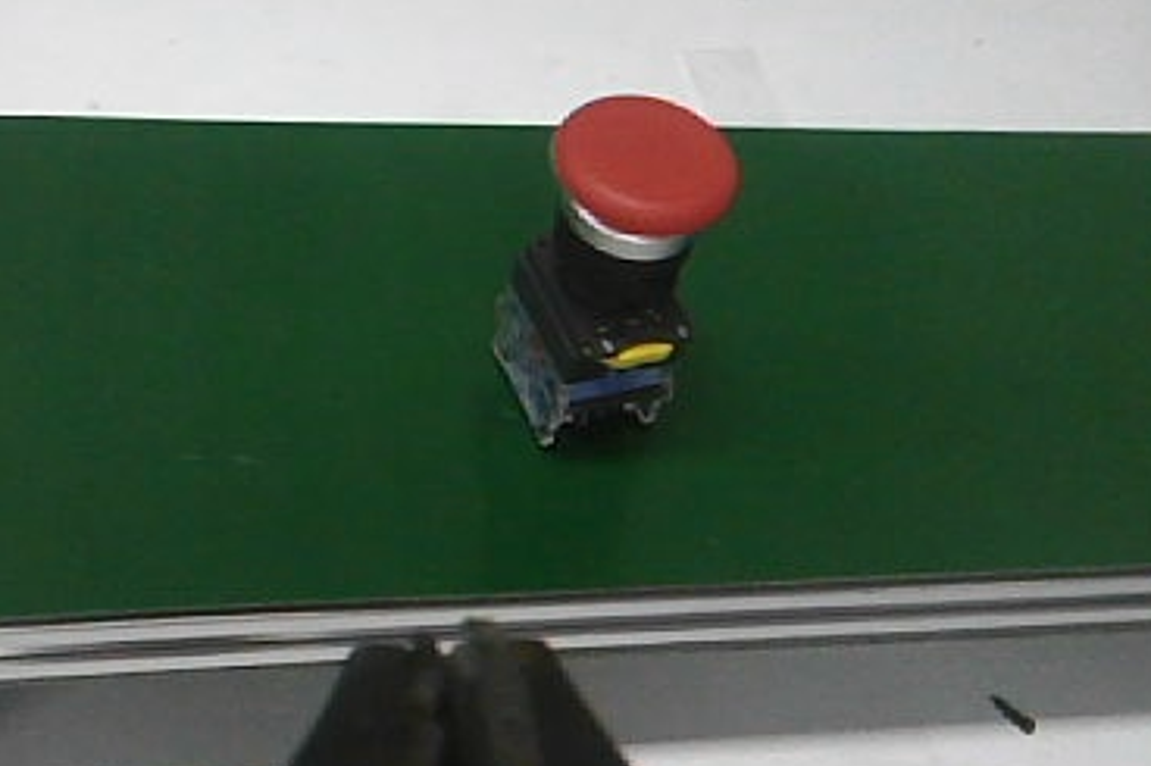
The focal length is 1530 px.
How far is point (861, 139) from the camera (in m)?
0.44
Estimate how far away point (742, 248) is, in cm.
40.1
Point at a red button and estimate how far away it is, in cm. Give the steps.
Position in the image: (642, 161)
Opposite edges: (555, 167), (739, 167)
Span in the image = 739 - 555 = 184 px
True span ~ 3.7 cm
Depth = focal length * true span / span in the image = 1530 * 3.7 / 184 = 30.8 cm
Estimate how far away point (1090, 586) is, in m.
0.35
